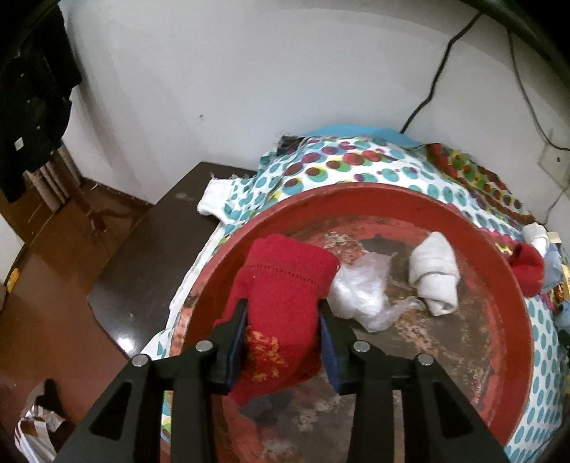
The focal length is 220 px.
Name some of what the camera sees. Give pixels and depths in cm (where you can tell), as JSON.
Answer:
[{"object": "round red tray", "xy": [356, 188], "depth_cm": 19.7}, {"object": "crumpled clear plastic wrap", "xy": [360, 291]}, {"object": "folded red sock", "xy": [285, 278], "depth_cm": 11.2}, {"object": "rolled white sock", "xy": [433, 277], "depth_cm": 14.7}]

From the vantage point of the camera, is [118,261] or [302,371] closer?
[302,371]

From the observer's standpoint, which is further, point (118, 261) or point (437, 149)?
point (118, 261)

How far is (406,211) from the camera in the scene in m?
0.204

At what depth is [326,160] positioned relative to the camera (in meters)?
0.256

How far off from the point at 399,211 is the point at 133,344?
43.2 cm

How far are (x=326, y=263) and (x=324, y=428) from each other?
11.9cm

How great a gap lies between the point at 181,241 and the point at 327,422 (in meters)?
0.390

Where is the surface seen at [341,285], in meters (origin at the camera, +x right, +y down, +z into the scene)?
(0.040, 0.026, 0.141)

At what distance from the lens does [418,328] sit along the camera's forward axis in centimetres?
15.0

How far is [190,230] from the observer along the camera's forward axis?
1.359 ft

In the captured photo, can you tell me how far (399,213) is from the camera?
0.208m

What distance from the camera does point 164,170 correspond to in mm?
706

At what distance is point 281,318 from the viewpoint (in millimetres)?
102

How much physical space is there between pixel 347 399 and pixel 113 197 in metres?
1.640

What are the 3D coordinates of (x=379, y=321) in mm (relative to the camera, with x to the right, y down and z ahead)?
(67, 52, 134)

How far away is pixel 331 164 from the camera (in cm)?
24.9

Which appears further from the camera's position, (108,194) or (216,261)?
(108,194)
